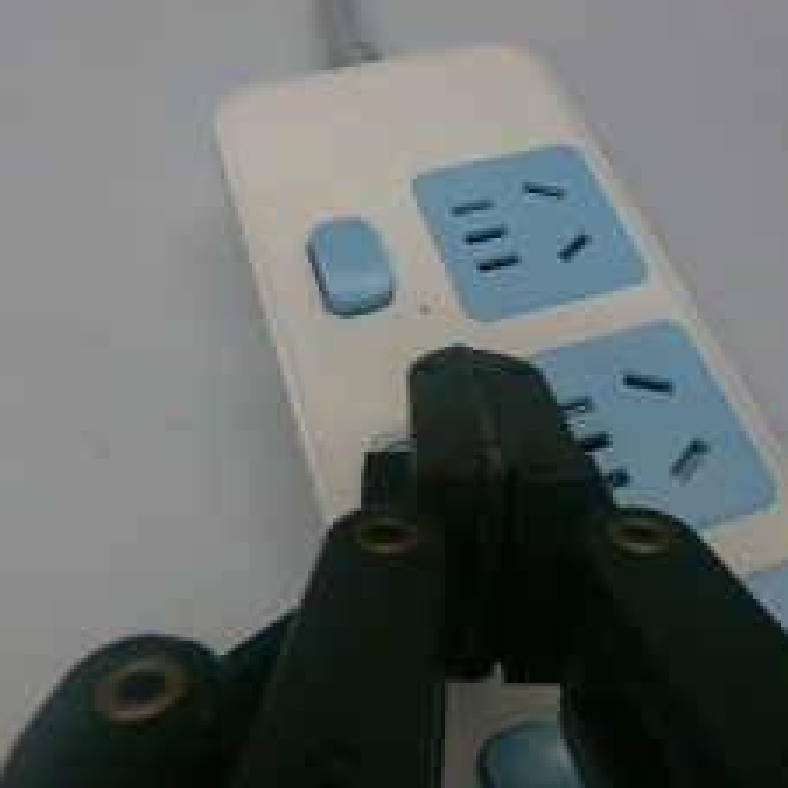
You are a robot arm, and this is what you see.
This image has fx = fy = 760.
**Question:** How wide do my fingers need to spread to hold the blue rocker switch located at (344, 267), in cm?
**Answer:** Something like 1.2 centimetres.

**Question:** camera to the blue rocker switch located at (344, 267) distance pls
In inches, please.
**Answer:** Roughly 5.0 inches.

